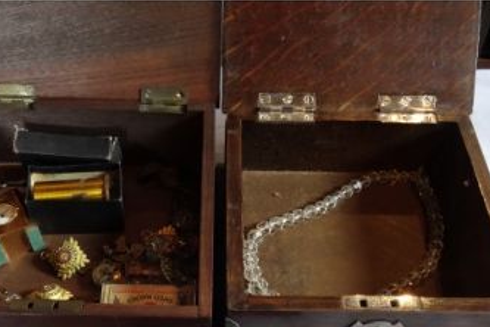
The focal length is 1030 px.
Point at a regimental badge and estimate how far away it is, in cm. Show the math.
Location: (66, 258)
Endpoints: (43, 258), (87, 257)
Apparent span = √((87 - 43)² + (258 - 257)²) = 44 px
Real span ≈ 3.8 cm
Depth = focal length · real span / apparent span = 1030 · 3.8 / 44 = 89.0 cm
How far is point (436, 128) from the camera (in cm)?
90.5
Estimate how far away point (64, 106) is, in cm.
89.9
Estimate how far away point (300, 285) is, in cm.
88.0
